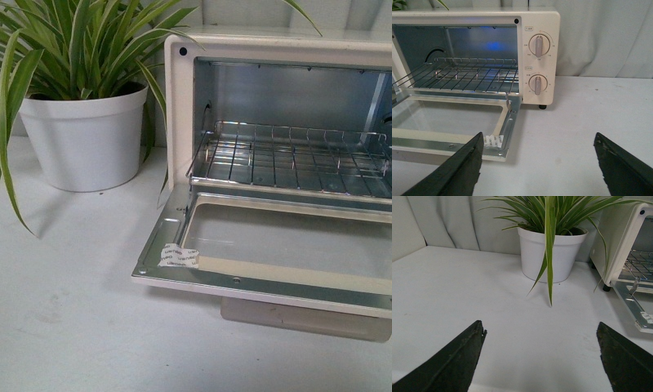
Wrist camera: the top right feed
(1) By how much should the gripper move forward to bring its tips level with the oven @ (543, 24) in m? Reply in plain English.
Solution: Still 0.214m.
(2) Please check if the fingers are aligned to the oven @ (543, 24) within 0.03m.
Solution: No
